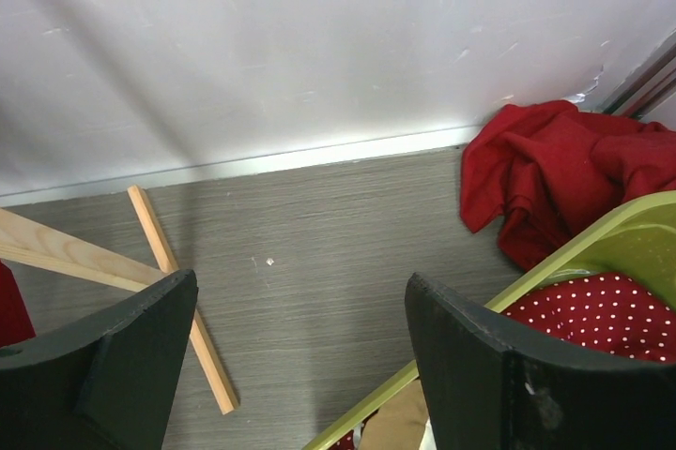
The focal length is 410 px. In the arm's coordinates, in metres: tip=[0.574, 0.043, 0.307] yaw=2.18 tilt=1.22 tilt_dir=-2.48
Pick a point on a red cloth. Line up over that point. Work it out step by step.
Red cloth: pixel (560, 161)
Going straight down, the gripper lands at: (336, 340)
Gap right in the image ≈ 0.216 m
Gap up in the image ≈ 0.152 m
Image right, in the arm's axes = (cos(yaw), sin(yaw)) = (cos(2.18), sin(2.18)) = (-0.572, 0.820)
Image up, in the arm's axes = (-sin(yaw), cos(yaw)) = (-0.820, -0.572)
Move = gap right * image right + gap up * image up = 0.216 * (-0.572, 0.820) + 0.152 * (-0.820, -0.572) = (-0.248, 0.090) m
Goal = tip + move = (0.574, 0.043) + (-0.248, 0.090) = (0.326, 0.133) m
Distance to move = sqrt((-0.248)^2 + 0.090^2) = 0.264 m
Lined up to begin with (within 0.02 m)? 0.264 >= 0.02, so no
